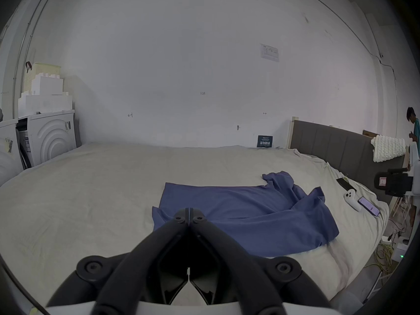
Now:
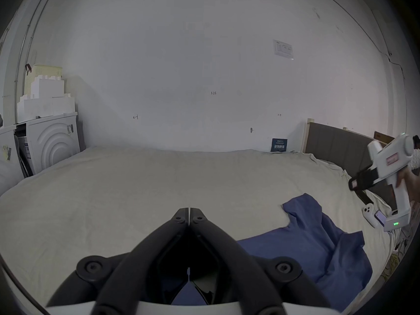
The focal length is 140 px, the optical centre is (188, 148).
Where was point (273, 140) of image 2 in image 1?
[259, 137]
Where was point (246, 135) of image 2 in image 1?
[233, 132]
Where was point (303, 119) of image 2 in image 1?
[288, 117]
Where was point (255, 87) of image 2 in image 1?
[242, 88]
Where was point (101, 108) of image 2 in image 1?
[97, 107]
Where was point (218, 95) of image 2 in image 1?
[207, 95]
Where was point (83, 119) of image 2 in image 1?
[79, 117]
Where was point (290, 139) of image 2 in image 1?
[275, 136]
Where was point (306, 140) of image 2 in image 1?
[291, 137]
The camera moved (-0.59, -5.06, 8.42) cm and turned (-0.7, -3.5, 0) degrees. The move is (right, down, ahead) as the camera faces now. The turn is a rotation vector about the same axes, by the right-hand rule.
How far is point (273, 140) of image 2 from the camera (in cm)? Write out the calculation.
Match in image 1: (259, 137)
Lens distortion: too large to triangulate
Depth by eye: about 111.2 cm
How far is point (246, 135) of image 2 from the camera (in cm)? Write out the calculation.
Match in image 1: (233, 132)
Lens distortion: small
With the camera's turn undone = (233, 132) rotated by (0.7, 3.5, 0) degrees = (243, 130)
Shift in y = 130 - 135 = -5 px, too small to triangulate
Depth by eye: about 111.3 cm
